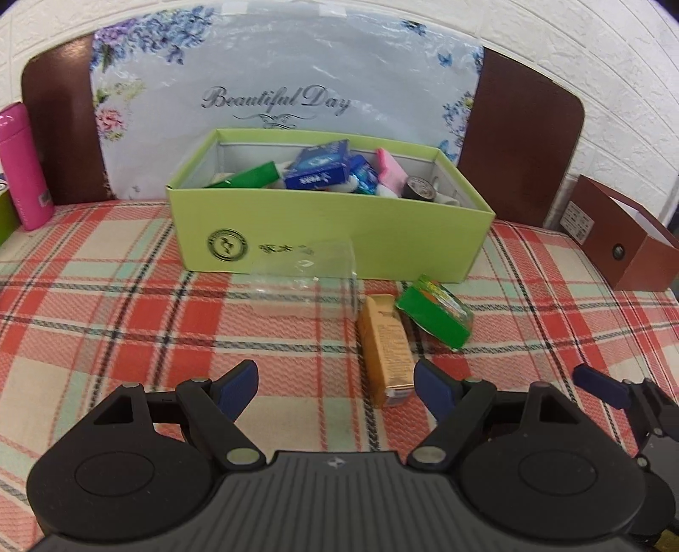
[request] is the plaid cloth at pixel (x=127, y=323) nearer to camera compared to point (x=588, y=345)
[reply] Yes
[request] From this vantage point, how far off is point (x=284, y=346)?
[reply] Roughly 0.235 m
[request] How far away from the viewer does the lime box at pixel (x=331, y=237) sit?
[reply] Roughly 0.257 m
[request] Check whether the distance from the camera to the green packet at pixel (x=436, y=314) exceeds 0.11 m.
[reply] Yes
[request] What is the depth value of point (x=355, y=77)?
[reply] Roughly 0.299 m
[request] How much distance separates the camera from point (x=335, y=149)?
[reply] Roughly 0.300 m
[request] distance from camera to point (x=529, y=235)?
[reply] Roughly 0.407 m
[request] How far is the lime box at pixel (x=331, y=237) located from the green packet at pixel (x=436, y=314)?
[reply] Roughly 0.104 m
